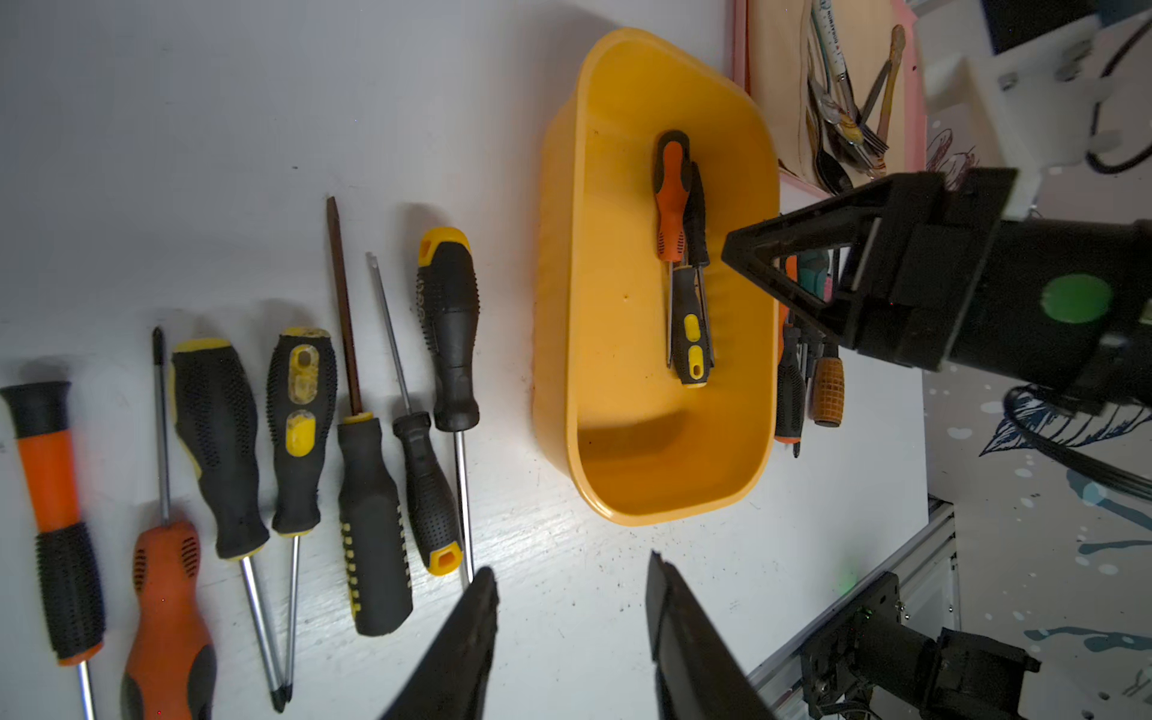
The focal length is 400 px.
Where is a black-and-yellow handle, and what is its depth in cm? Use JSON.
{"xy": [213, 403], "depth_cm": 15.1}
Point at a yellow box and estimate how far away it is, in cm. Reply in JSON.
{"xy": [662, 448], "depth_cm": 29.7}
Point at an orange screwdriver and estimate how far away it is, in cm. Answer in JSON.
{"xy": [170, 673], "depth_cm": 14.8}
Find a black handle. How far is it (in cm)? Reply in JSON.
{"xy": [374, 548], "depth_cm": 17.8}
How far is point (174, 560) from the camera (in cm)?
15.2
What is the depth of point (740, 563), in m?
0.351
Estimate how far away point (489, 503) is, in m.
0.233
